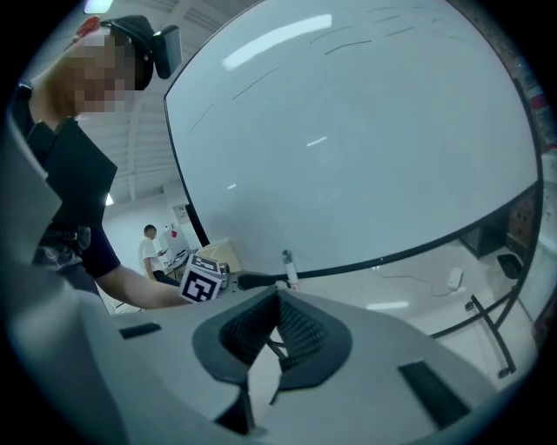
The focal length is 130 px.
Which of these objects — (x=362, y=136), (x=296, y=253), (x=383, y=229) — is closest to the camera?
(x=362, y=136)

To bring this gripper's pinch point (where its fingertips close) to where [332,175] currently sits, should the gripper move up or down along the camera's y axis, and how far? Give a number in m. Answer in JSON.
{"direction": "up", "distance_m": 0.137}

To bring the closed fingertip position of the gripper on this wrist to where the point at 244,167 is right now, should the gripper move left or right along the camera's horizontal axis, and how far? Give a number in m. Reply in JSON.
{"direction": "left", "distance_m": 0.071}

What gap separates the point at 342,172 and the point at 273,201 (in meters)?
0.155

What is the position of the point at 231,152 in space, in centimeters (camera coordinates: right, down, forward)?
(-11.2, -17.1, 30.2)

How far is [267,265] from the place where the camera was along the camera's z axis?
35.3cm

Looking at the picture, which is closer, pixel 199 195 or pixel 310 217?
pixel 310 217

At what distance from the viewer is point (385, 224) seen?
0.210 meters

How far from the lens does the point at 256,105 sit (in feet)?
0.799

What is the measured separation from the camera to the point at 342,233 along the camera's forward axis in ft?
0.819

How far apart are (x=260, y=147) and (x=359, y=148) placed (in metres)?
0.202

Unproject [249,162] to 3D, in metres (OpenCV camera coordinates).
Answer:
(-0.063, -0.136, 0.291)

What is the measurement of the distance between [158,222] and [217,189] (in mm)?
3675

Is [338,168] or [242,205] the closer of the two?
[338,168]

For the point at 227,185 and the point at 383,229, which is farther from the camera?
the point at 227,185

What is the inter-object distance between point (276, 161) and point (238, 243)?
25.2 cm

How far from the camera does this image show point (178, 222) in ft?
10.382

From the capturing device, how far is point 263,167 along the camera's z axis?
28.0cm

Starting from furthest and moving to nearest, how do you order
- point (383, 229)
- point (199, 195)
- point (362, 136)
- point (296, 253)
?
point (199, 195) → point (296, 253) → point (383, 229) → point (362, 136)

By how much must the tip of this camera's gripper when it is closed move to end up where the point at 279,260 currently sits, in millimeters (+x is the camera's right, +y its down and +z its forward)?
(16, 53, 225)

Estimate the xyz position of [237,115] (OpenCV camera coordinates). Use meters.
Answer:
(-0.097, -0.261, 0.268)

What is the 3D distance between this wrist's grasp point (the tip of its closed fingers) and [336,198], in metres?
0.202

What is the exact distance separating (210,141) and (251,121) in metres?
0.145

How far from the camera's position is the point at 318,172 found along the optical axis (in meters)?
0.238

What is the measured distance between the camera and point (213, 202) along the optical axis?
1.228 feet

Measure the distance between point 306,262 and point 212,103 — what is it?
0.509 m

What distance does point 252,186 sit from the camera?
0.304 m
